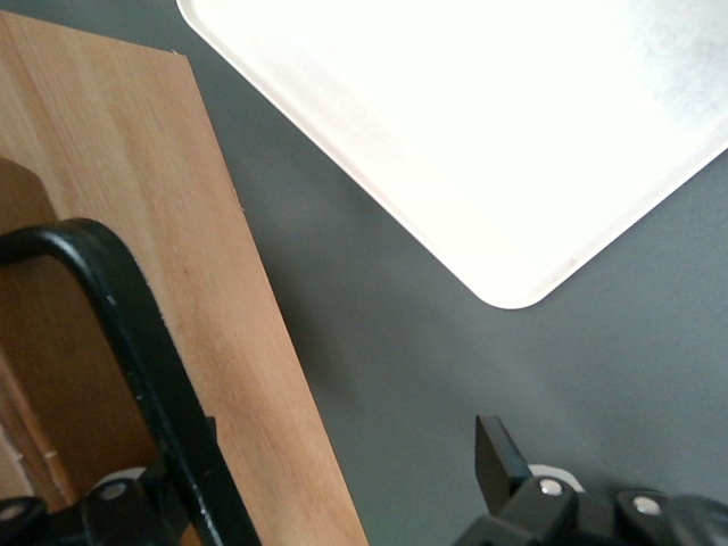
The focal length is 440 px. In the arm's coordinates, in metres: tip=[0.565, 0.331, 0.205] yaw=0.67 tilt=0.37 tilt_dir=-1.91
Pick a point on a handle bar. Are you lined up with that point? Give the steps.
Handle bar: pixel (138, 354)
Spot straight below the gripper: (442, 256)
Offset right in the image ≈ -0.026 m
Offset up in the image ≈ 0.053 m, after correcting for the viewing angle (in raw pixels, the point is below the landing spot)
Image right, in the arm's axes = (cos(yaw), sin(yaw)) = (cos(0.67), sin(0.67)) = (0.784, 0.621)
Image up, in the arm's axes = (-sin(yaw), cos(yaw)) = (-0.621, 0.784)
Move = offset right × image right + offset up × image up = -0.026 × (0.784, 0.621) + 0.053 × (-0.621, 0.784) = (-0.053, 0.025) m
Target = tip + move = (0.565, 0.331) + (-0.053, 0.025) = (0.512, 0.356) m
Length of the move = √((-0.053)² + 0.025²) = 0.059 m
Lined up (within 0.02 m)? 0.059 ≥ 0.02, so no
